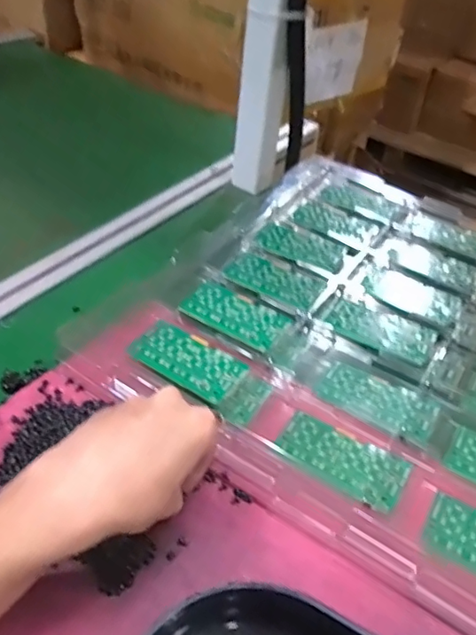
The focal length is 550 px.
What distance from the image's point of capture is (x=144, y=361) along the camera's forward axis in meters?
0.44

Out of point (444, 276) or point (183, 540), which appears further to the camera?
point (444, 276)

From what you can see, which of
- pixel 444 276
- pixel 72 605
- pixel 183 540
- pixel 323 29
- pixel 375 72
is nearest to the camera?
pixel 72 605

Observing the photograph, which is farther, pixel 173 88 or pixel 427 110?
pixel 427 110

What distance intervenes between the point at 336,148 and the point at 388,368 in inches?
60.49

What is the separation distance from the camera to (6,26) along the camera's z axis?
4.173 ft

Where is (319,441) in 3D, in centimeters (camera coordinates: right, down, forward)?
(6.1, 9.3, 41.1)

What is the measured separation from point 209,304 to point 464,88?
7.047 feet

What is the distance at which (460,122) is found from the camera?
7.405 ft

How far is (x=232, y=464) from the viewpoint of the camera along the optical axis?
38.9 cm

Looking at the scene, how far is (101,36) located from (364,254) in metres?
0.91

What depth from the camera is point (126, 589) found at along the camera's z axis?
1.068ft

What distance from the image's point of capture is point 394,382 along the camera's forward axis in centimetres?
46.1

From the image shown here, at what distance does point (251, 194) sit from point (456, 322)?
29.4 cm

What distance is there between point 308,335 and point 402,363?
0.275 ft

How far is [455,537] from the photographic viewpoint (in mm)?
365

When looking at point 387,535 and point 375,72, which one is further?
point 375,72

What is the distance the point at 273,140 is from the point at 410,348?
318 millimetres

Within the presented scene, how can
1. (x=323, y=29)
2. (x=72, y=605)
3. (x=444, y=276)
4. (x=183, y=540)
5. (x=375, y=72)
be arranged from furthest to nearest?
(x=375, y=72), (x=323, y=29), (x=444, y=276), (x=183, y=540), (x=72, y=605)

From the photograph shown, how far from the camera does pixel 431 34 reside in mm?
2288

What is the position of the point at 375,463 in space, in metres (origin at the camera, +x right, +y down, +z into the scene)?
(0.099, 0.105, 0.396)

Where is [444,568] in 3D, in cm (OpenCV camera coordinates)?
(13.0, 15.8, 34.5)

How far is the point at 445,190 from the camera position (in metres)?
2.27
